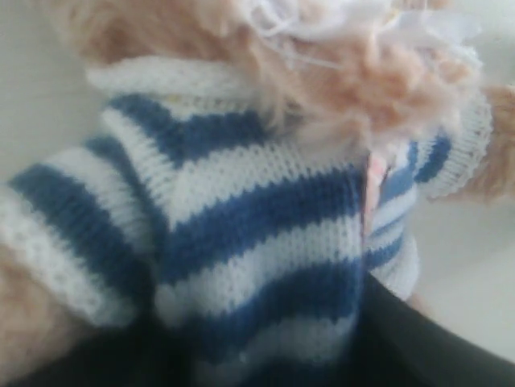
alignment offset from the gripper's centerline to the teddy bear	0.0 inches right, then 1.9 inches up.
